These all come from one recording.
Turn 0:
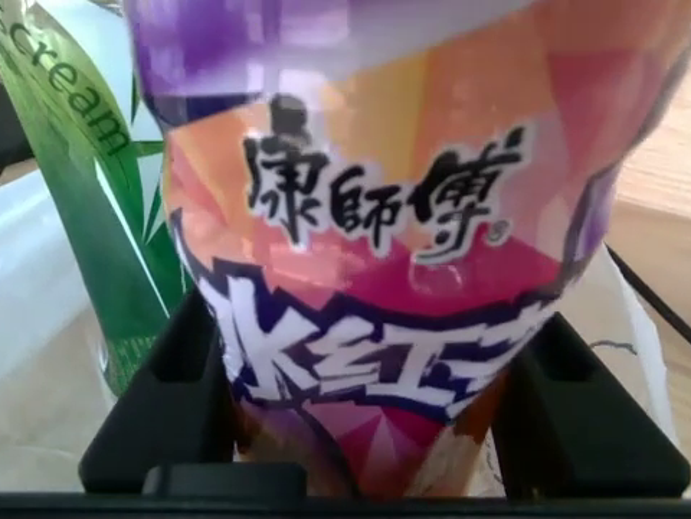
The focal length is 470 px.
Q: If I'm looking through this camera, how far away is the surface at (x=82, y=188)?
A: 0.102 m
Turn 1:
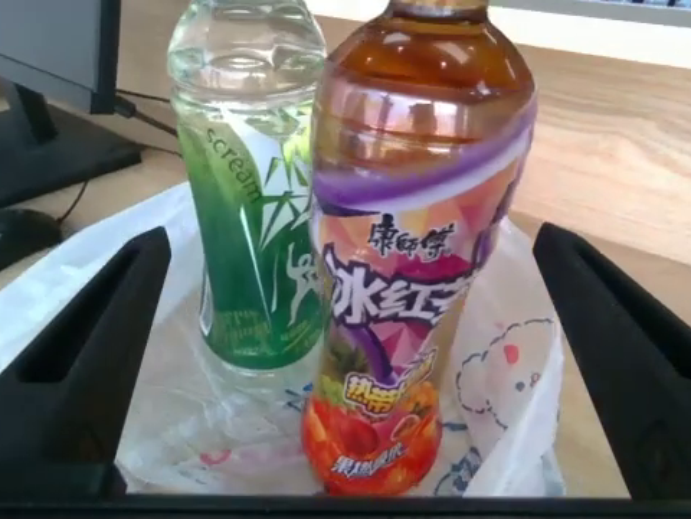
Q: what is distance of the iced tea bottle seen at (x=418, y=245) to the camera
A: 0.124 m
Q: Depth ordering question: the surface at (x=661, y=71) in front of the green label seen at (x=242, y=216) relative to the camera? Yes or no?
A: No
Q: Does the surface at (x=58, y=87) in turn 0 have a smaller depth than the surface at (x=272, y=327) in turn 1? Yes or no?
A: Yes
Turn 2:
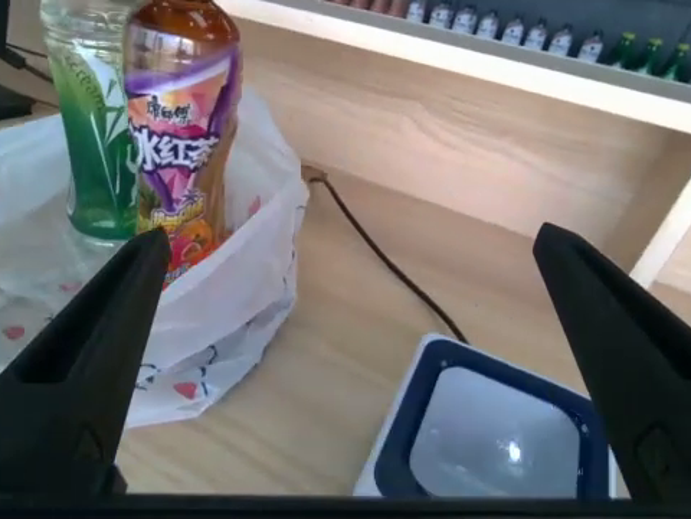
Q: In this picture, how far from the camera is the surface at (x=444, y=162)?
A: 0.471 m
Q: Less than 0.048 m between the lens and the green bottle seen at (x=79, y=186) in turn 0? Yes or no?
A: No
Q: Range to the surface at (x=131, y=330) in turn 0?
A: 0.128 m
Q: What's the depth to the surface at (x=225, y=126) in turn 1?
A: 0.159 m
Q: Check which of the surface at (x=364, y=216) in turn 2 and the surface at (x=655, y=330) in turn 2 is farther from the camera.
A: The surface at (x=364, y=216) in turn 2
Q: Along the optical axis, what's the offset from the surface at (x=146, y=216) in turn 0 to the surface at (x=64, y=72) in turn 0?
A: -0.021 m
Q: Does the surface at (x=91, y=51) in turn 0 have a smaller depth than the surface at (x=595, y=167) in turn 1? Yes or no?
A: Yes
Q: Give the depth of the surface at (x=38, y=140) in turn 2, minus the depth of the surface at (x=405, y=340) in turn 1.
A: 0.137 m
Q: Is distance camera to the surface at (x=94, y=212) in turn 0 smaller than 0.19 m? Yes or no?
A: Yes
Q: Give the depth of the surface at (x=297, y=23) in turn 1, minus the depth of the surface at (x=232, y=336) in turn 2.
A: -0.105 m
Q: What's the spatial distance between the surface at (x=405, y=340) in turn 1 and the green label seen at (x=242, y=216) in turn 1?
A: 0.079 m
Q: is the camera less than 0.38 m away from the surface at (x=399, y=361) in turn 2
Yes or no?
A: Yes
